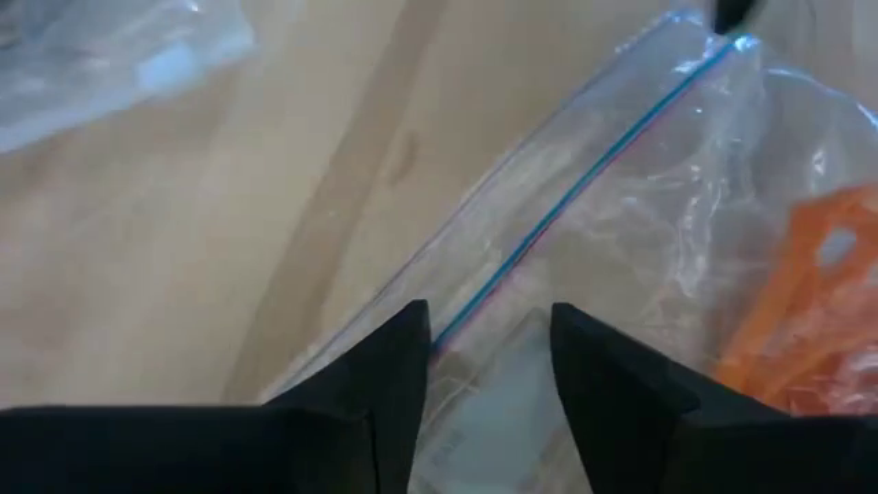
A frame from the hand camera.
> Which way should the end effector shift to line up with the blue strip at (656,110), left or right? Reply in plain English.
Going by the photo, right.
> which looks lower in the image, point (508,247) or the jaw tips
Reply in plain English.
The jaw tips are lower in the image.
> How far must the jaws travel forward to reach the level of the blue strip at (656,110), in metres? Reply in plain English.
Roughly 0.037 m.
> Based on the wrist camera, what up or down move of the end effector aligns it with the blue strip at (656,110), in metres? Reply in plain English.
Offset is 0.050 m up.
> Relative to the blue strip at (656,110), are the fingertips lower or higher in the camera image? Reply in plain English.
In the camera image, the fingertips appear lower than the blue strip at (656,110).
